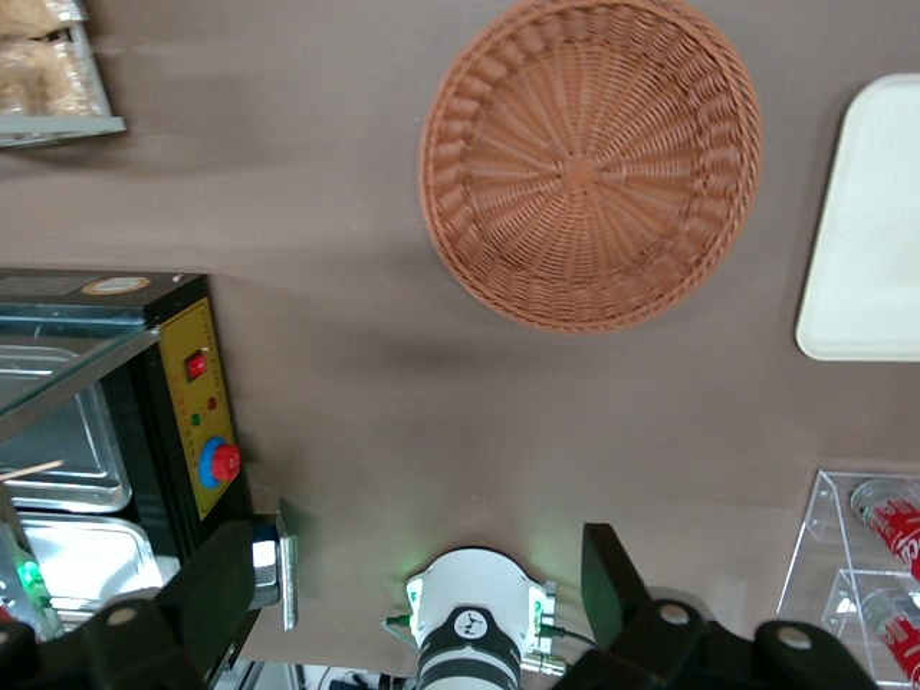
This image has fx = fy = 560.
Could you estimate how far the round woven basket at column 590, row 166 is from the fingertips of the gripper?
444 mm.
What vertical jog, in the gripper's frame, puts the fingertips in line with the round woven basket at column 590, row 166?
165 mm up.
